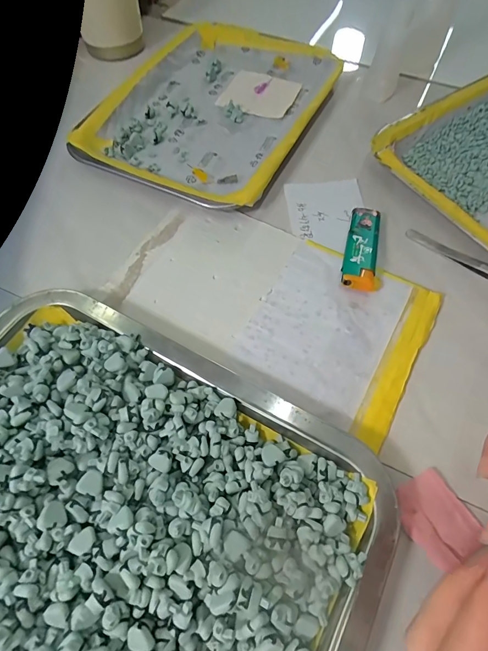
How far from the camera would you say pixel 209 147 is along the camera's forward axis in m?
0.350

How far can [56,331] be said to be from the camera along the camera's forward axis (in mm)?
229

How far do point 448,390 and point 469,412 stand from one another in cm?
1.7

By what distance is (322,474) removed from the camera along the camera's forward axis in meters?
0.195

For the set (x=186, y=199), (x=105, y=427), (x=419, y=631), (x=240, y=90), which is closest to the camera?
(x=419, y=631)

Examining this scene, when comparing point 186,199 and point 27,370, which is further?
point 186,199

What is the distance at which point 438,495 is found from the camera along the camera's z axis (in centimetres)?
20.7

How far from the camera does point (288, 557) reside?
17.6 cm

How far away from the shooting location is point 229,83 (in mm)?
399

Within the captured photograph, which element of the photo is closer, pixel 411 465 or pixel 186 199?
pixel 411 465

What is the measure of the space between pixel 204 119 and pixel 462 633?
41.0cm

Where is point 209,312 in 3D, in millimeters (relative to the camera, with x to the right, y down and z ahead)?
(-24, -9, 263)

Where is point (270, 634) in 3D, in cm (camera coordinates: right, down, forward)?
(1.1, 13.4, 16.2)

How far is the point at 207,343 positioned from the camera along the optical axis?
0.250 m

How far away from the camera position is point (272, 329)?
0.832ft

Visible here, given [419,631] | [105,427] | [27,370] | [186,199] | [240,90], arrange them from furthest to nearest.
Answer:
1. [240,90]
2. [186,199]
3. [27,370]
4. [105,427]
5. [419,631]

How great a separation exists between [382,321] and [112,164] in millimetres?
258

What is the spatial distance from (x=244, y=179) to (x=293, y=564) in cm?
28.5

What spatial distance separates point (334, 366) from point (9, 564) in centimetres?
20.0

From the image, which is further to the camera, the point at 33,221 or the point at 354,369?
the point at 33,221

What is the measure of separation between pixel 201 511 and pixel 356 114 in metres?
0.388

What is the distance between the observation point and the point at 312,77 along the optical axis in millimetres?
396

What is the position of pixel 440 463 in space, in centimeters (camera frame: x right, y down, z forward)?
(11.3, 7.9, 21.6)
